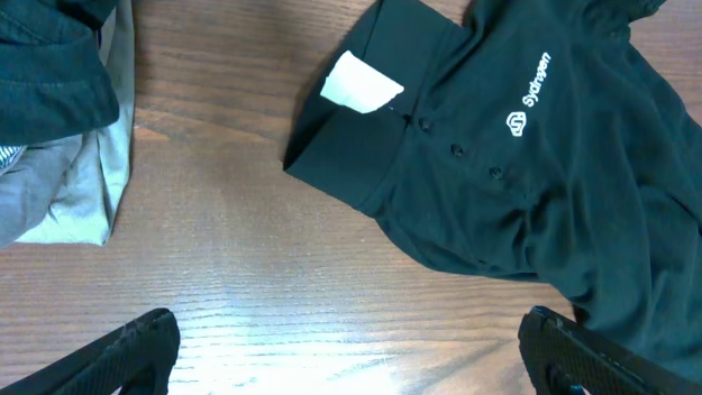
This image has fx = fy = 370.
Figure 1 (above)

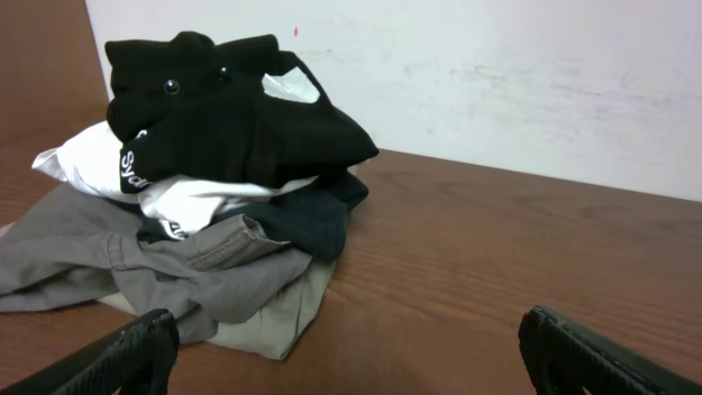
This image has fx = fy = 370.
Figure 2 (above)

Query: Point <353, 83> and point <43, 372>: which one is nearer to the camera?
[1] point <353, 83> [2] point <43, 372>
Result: [2]
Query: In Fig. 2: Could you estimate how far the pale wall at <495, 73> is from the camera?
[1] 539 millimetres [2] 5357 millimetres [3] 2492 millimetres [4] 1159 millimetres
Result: [1]
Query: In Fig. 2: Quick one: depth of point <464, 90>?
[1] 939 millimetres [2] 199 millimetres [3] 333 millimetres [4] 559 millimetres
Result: [4]
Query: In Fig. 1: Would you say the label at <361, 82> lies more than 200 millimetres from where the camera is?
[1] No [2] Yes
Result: [2]
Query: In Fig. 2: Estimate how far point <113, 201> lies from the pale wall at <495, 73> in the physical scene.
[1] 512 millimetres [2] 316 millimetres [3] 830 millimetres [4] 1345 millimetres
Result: [1]
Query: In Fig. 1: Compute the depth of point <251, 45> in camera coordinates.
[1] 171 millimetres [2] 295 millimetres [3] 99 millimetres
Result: [2]
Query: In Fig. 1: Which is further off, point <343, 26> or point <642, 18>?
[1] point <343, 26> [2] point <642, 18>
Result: [2]
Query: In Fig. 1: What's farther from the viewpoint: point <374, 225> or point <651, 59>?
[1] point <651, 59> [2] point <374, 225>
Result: [1]
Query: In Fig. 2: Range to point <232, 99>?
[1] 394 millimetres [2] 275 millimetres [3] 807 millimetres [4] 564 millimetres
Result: [2]
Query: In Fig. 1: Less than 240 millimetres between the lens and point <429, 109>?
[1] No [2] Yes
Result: [1]
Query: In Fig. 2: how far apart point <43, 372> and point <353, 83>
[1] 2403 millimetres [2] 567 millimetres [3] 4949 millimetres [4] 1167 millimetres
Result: [2]
